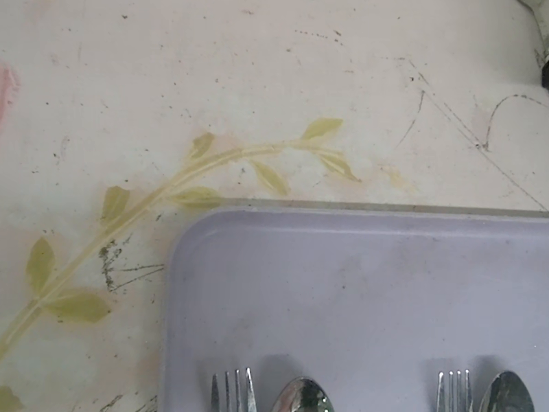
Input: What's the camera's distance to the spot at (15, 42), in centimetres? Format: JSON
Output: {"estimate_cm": 27.9}
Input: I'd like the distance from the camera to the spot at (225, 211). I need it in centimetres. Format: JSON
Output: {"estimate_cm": 25.4}
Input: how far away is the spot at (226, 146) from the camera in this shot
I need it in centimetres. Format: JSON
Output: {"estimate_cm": 27.8}
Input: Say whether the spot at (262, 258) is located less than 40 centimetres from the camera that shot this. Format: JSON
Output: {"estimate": true}
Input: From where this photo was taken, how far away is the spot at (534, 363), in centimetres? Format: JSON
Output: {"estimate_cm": 26.1}
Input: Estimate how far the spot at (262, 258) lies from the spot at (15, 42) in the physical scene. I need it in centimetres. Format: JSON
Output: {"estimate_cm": 18.5}
